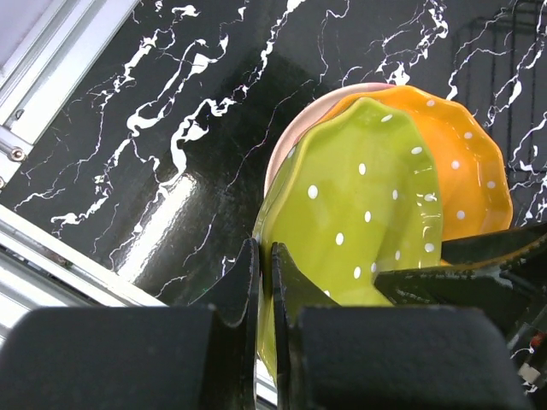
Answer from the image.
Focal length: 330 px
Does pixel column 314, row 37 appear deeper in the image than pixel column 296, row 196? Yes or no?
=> Yes.
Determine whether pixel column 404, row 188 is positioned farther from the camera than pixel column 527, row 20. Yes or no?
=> No.
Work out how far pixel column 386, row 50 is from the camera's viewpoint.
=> Looking through the camera, pixel column 386, row 50 is about 32.1 cm away.
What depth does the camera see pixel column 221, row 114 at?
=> The camera is separated from pixel column 221, row 114 by 30.0 cm.
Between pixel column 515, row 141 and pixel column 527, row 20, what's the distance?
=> The Euclidean distance from pixel column 515, row 141 to pixel column 527, row 20 measures 12.7 cm.
